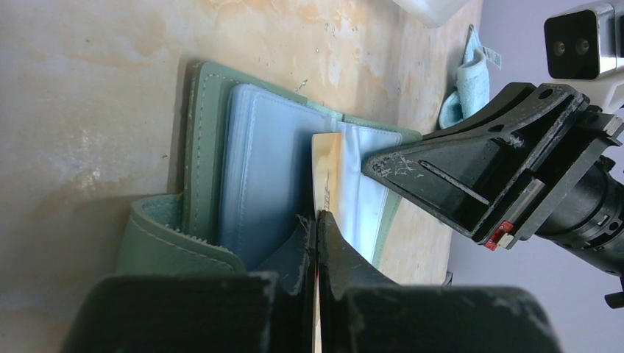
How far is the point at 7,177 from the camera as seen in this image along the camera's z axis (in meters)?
0.064

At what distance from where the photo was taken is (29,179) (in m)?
0.067

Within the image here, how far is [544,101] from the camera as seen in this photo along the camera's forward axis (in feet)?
0.579

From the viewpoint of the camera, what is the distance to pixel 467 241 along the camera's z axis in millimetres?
714

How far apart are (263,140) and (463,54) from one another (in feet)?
1.665

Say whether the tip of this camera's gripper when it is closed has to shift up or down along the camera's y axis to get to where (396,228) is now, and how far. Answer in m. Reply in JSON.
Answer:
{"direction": "down", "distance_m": 0.031}

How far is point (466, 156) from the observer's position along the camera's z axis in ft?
0.627

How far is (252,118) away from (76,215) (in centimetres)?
6.1

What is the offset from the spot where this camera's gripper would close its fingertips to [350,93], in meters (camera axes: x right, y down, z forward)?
(0.020, -0.069, 0.041)

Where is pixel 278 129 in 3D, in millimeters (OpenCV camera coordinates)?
(-16, -19, 131)

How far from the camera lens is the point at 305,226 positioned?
125mm

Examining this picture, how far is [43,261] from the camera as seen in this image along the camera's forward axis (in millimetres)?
71

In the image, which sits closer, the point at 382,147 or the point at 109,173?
the point at 109,173

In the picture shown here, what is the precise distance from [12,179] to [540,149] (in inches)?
8.72

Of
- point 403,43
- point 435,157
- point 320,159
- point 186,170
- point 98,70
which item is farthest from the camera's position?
point 403,43

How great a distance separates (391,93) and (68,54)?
214 millimetres

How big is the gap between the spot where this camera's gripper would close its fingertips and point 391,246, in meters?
0.174

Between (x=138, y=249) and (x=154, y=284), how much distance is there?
56 mm

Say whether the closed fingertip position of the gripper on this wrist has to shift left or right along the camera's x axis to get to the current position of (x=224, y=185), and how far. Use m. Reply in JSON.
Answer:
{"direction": "left", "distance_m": 0.032}

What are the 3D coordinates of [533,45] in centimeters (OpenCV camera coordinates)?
(44.6, -27.2, 64.9)

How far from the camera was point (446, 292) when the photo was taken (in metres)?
0.034

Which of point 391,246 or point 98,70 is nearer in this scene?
point 98,70

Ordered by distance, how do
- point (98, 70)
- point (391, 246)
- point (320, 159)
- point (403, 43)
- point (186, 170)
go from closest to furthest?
point (98, 70) → point (186, 170) → point (320, 159) → point (403, 43) → point (391, 246)

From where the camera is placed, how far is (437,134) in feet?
0.673

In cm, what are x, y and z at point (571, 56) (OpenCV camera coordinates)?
(16.5, -7.8, 20.4)

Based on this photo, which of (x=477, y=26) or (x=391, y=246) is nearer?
(x=391, y=246)
